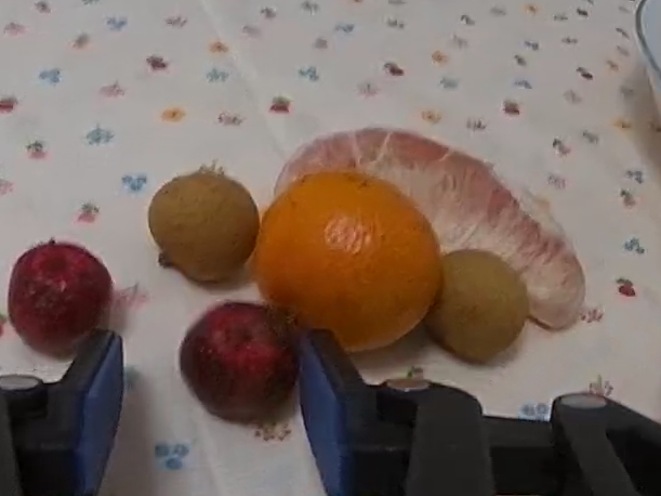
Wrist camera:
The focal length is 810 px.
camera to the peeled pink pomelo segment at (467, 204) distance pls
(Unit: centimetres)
Looks like 21.2 cm.
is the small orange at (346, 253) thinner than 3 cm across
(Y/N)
N.
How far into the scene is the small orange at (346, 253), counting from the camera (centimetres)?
It's 16.9 cm away.
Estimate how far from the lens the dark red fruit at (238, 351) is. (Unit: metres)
Maybe 0.162 m.
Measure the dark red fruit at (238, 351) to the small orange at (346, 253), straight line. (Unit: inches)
Roughly 1.2 in.
